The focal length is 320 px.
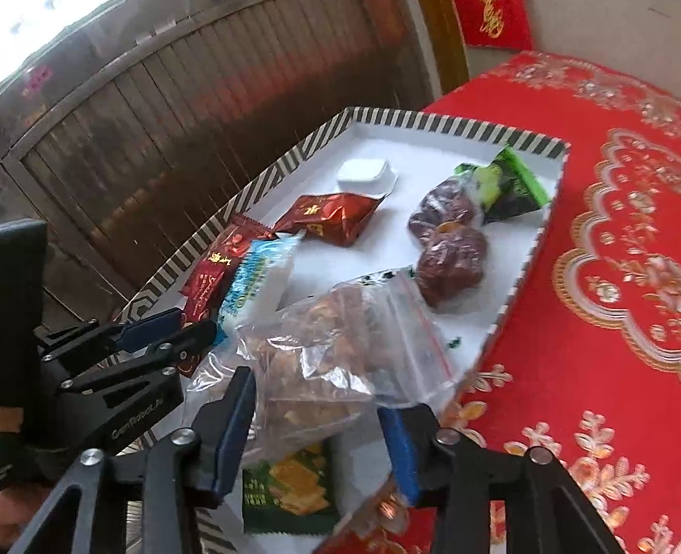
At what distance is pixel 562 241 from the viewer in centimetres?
17.8

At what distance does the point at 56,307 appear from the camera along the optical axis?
0.325 m

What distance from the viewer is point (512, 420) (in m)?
0.127

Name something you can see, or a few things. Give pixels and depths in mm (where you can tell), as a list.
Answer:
- white cup (362, 171): 255 mm
- green packet (508, 187): 181 mm
- red cloth (634, 303)
- cracker pack (292, 487): 127 mm

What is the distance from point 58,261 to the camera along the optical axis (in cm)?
31.1

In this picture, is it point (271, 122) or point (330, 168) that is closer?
point (330, 168)

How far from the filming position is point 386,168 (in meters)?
0.252

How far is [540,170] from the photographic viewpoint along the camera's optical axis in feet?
0.687

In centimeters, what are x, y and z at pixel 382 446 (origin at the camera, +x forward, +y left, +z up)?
(13.8, -2.1, -8.0)

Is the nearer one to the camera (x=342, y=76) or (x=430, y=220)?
(x=430, y=220)

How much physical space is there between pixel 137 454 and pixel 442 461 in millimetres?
80

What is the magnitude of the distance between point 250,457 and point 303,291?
0.118 meters

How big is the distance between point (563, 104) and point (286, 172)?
0.345m

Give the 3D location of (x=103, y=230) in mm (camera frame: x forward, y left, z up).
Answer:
(347, 314, 66)

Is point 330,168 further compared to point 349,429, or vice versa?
point 330,168

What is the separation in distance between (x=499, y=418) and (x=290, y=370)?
10.1cm

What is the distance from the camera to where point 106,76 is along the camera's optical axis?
0.257 m

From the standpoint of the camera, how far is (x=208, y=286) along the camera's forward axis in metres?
0.211
